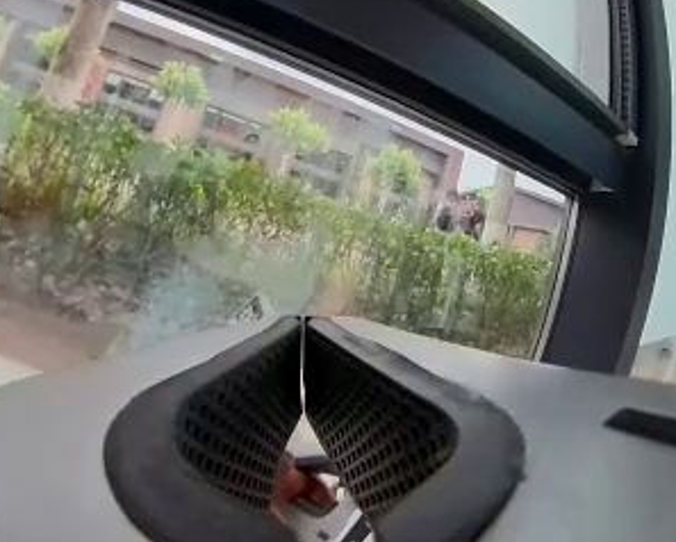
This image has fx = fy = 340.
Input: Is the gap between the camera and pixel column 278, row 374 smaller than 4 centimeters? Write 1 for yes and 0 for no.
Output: 0
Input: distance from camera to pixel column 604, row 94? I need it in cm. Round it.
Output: I'd estimate 41 centimeters.
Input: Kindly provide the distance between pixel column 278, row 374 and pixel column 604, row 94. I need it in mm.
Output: It comes to 580 millimeters.
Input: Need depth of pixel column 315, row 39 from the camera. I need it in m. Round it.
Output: It's roughly 0.23 meters from the lens.
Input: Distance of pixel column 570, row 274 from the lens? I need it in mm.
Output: Pixel column 570, row 274 sits about 508 millimeters away.
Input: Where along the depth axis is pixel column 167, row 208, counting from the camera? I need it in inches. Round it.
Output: It's about 12 inches away.
